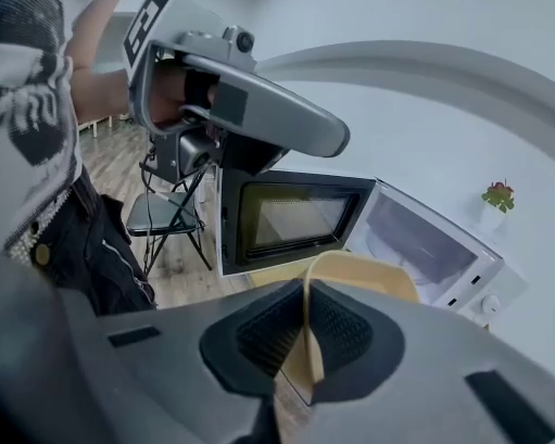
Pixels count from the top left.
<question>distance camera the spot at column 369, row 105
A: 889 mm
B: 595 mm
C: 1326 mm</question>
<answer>B: 595 mm</answer>
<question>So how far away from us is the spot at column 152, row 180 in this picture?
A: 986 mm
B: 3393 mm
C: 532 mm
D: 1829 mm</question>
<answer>D: 1829 mm</answer>
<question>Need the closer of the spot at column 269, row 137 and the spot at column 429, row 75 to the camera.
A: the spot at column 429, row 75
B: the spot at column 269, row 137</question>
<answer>B: the spot at column 269, row 137</answer>
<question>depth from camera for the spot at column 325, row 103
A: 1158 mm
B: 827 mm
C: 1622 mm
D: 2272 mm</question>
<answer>B: 827 mm</answer>
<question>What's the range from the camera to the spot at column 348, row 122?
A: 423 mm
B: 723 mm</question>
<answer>B: 723 mm</answer>
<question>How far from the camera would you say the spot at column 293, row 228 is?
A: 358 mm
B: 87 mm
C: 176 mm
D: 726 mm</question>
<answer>A: 358 mm</answer>
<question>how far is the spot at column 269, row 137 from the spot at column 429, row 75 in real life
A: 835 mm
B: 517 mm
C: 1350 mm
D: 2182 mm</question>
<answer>A: 835 mm</answer>
